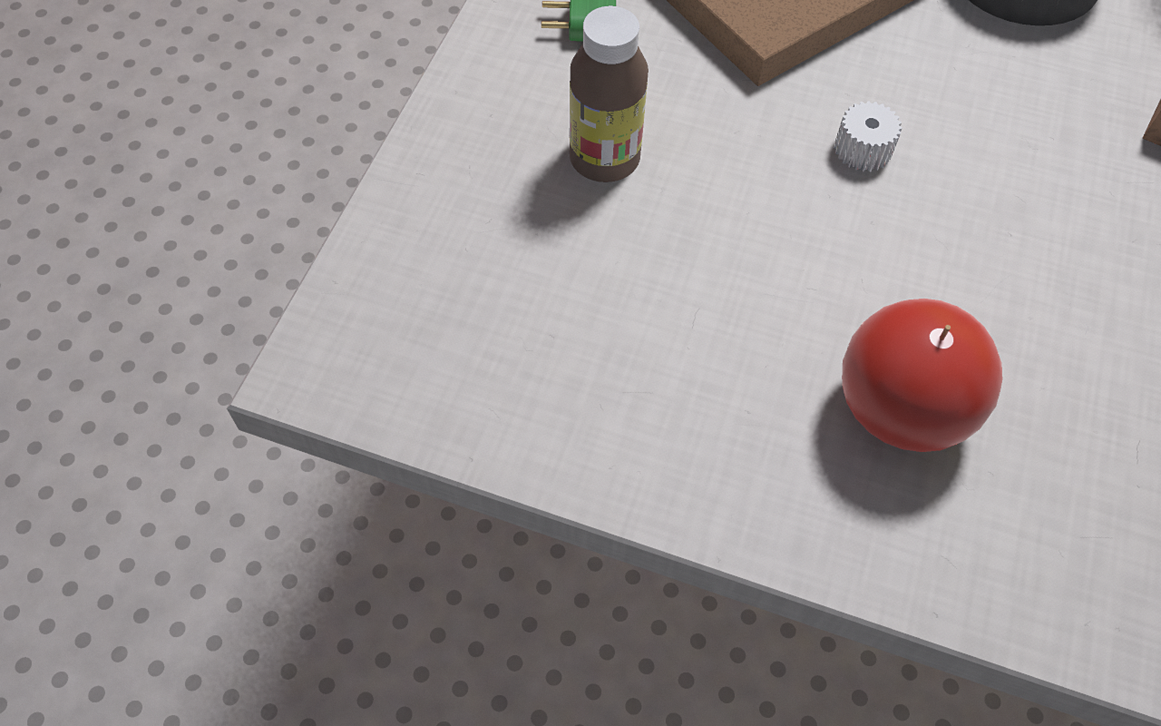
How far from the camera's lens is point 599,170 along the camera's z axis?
65.4 cm

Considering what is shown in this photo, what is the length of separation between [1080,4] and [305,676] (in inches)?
40.52

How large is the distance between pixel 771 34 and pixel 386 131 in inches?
42.05

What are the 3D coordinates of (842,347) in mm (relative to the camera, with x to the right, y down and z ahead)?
(146, -9, 607)

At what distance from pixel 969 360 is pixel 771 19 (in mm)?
290

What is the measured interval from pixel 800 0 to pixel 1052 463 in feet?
1.10

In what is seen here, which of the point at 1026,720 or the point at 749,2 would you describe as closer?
the point at 749,2

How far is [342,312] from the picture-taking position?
61.4cm

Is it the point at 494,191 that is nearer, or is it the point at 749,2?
the point at 494,191

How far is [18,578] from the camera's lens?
130.8cm

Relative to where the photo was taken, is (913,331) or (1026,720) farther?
(1026,720)

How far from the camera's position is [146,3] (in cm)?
179.7

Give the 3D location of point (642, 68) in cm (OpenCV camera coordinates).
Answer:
(3.4, -16.3, 60.4)

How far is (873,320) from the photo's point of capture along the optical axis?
1.800 feet

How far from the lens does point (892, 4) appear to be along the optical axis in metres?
0.73

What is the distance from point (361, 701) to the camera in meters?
1.24

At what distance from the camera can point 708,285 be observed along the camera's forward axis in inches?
24.67

